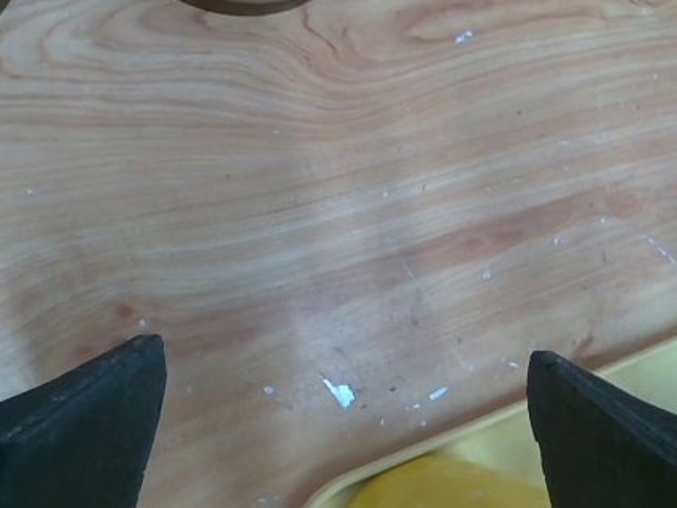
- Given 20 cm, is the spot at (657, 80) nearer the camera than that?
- No
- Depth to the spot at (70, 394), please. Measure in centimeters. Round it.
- 10 cm
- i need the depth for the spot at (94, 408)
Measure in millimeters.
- 108 mm
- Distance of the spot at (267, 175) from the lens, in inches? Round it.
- 9 in
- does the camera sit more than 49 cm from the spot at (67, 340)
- No
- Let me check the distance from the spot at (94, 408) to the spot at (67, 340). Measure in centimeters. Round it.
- 11 cm
